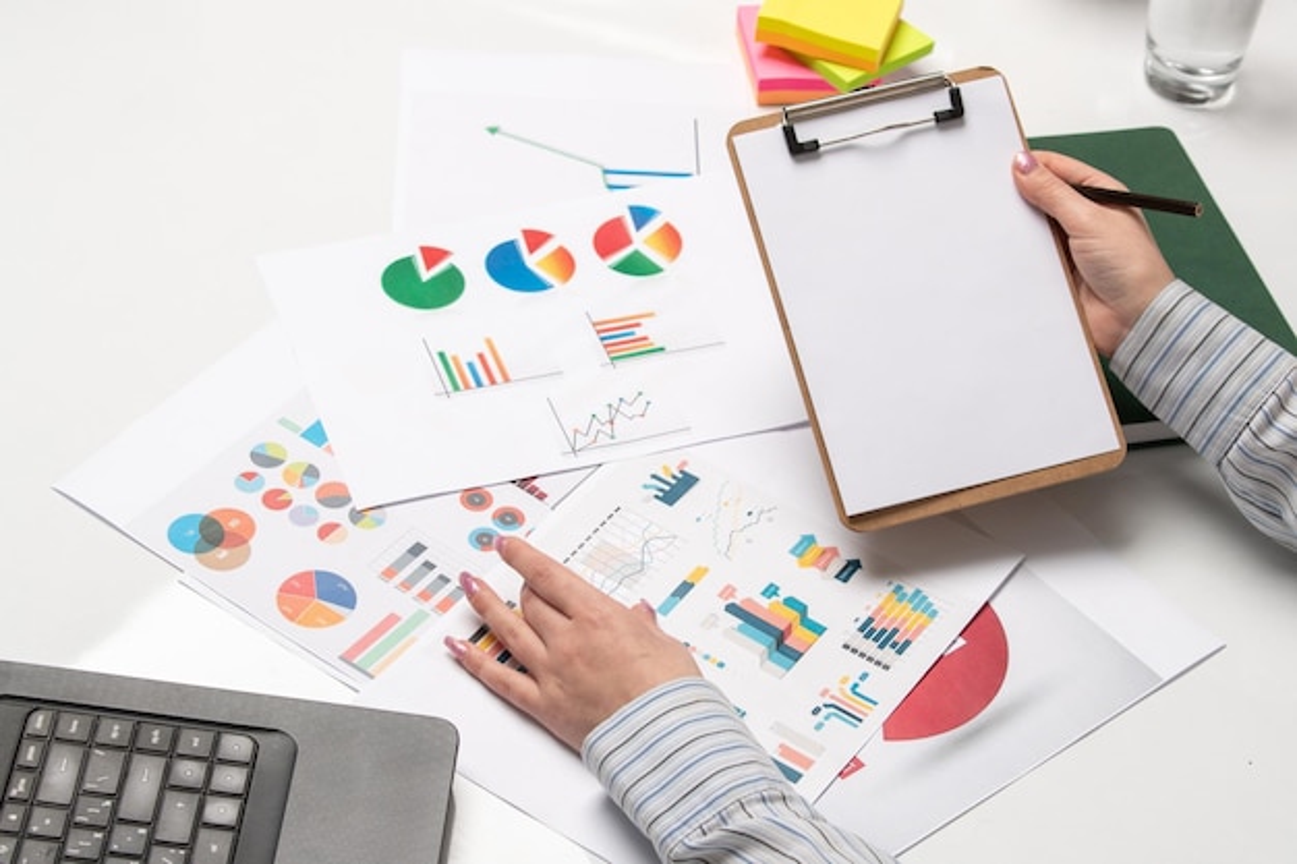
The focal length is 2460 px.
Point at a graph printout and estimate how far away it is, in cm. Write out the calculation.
Position in the image: (539, 338)
Endpoints: (303, 367), (771, 313)
Apparent size = sqrt((771 - 303)^2 + (367 - 313)^2) = 471 px
Real size ≈ 27.5 cm
Distance from the camera = focal length * real size / apparent size = 2460 * 27.5 / 471 = 143.6 cm
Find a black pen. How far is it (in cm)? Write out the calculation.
Position in the image: (1140, 199)
Endpoints: (1072, 187), (1200, 210)
Apparent size = sqrt((1200 - 1072)^2 + (210 - 187)^2) = 130 px
Real size ≈ 7.2 cm
Distance from the camera = focal length * real size / apparent size = 2460 * 7.2 / 130 = 136.2 cm
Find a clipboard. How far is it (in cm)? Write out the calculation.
Position in the image: (923, 297)
Endpoints: (844, 94), (1001, 496)
Apparent size = sqrt((1001 - 844)^2 + (496 - 94)^2) = 432 px
Real size ≈ 23.4 cm
Distance from the camera = focal length * real size / apparent size = 2460 * 23.4 / 432 = 133.2 cm
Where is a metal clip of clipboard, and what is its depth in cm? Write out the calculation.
Position in the image: (869, 100)
Endpoints: (784, 129), (958, 92)
Apparent size = sqrt((958 - 784)^2 + (129 - 92)^2) = 178 px
Real size ≈ 9.7 cm
Distance from the camera = focal length * real size / apparent size = 2460 * 9.7 / 178 = 134.1 cm
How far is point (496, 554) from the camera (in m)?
1.329
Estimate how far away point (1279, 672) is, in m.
1.288
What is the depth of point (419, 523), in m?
1.341
